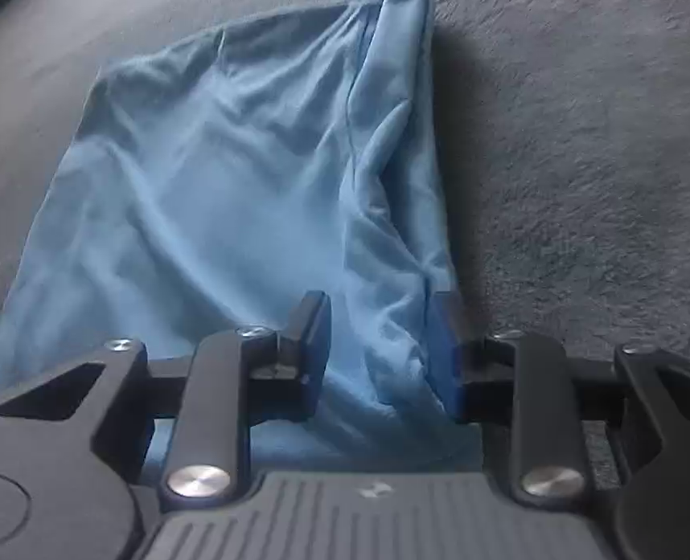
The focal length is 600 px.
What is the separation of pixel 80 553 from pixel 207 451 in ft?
0.072

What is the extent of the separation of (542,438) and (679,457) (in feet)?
0.057

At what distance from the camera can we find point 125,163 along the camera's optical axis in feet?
0.901

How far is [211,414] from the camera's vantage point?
7.8 centimetres

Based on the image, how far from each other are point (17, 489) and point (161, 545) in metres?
0.019

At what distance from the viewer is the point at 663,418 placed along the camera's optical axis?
0.226ft

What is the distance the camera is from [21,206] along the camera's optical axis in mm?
319

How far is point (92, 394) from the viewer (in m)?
0.079

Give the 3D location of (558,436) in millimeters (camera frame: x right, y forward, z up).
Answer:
(26, 70, -20)

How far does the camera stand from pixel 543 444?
6.9 cm

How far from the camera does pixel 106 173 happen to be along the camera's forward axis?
0.913 feet

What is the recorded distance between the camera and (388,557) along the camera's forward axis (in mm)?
54

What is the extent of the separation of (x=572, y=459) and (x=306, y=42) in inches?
10.05

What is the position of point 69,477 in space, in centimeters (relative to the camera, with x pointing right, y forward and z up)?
(-3.1, 6.1, -2.3)

